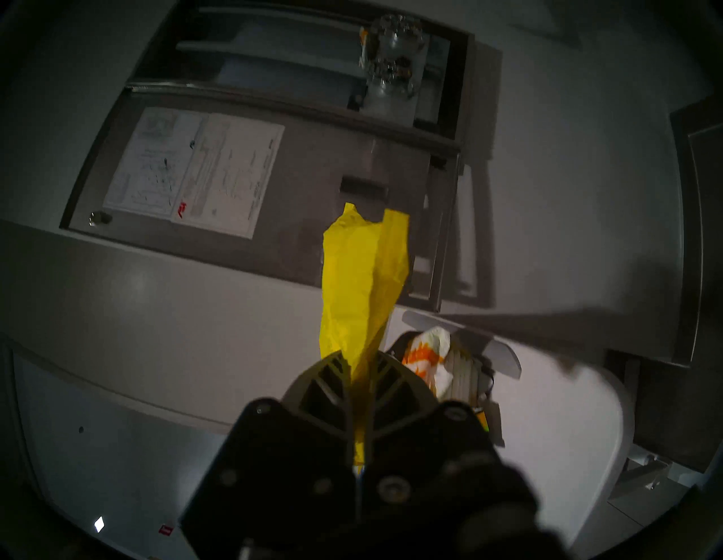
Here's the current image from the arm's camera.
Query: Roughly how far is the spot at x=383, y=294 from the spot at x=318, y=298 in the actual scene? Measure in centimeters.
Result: around 66.9 cm
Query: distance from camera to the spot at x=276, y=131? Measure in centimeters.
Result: around 44.9 cm
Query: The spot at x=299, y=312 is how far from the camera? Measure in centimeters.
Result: around 76.6 cm
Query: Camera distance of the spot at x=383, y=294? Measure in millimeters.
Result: around 118 mm
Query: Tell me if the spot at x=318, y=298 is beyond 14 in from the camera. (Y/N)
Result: Y
